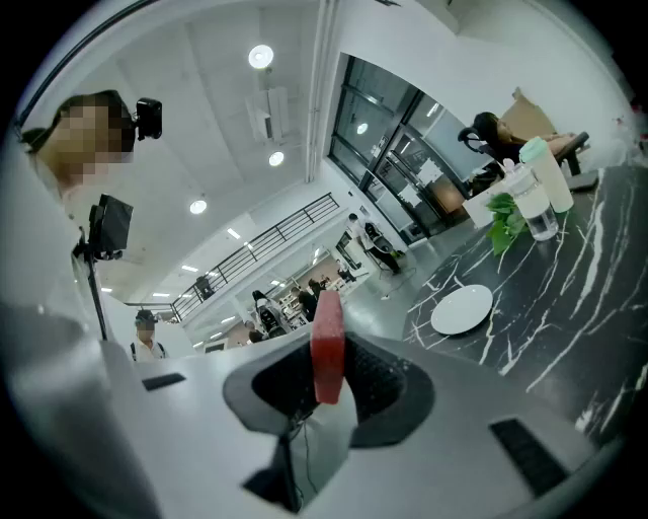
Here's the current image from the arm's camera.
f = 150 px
plate position in the image	[463, 309]
depth reading for pixel [331, 162]	5.17 m
pixel [273, 135] distance to camera	3.72 m
